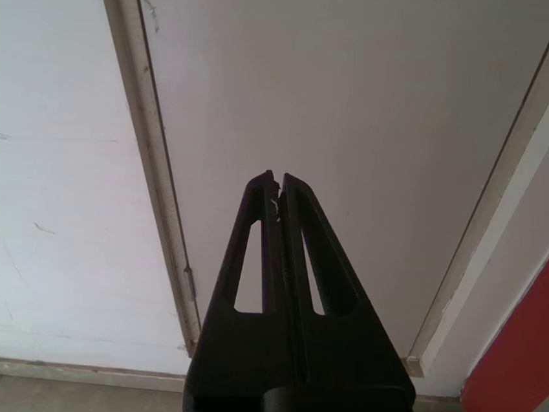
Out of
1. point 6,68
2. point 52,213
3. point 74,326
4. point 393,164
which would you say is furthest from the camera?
point 74,326

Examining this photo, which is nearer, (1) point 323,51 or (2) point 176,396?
(1) point 323,51

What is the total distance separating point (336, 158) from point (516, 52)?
260mm

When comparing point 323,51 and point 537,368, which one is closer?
point 323,51

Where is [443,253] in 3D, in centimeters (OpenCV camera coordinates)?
(30.2, 8.5, 78.8)

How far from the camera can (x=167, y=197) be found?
0.732m

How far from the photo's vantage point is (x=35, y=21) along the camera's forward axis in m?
0.503

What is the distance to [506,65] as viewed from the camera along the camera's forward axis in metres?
0.554

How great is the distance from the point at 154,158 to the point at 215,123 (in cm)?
12.4

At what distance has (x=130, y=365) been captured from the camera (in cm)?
111.0

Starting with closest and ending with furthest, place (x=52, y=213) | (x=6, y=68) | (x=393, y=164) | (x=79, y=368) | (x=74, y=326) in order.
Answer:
(x=6, y=68), (x=393, y=164), (x=52, y=213), (x=74, y=326), (x=79, y=368)

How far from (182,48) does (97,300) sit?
60.7 centimetres

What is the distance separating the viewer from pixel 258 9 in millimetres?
516

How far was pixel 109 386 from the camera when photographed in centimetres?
115.9

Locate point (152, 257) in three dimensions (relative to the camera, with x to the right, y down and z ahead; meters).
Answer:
(-0.235, 0.099, 0.796)

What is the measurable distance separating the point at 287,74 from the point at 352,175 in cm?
19.8

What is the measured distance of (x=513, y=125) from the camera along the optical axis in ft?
2.009

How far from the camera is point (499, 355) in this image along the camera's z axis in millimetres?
858

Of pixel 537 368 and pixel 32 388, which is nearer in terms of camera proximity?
pixel 537 368

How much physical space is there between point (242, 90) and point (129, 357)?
80.9 cm

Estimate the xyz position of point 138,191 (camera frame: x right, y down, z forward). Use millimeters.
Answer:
(-224, -24, 684)

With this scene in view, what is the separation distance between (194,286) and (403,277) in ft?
1.393

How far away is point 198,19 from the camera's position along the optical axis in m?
0.526
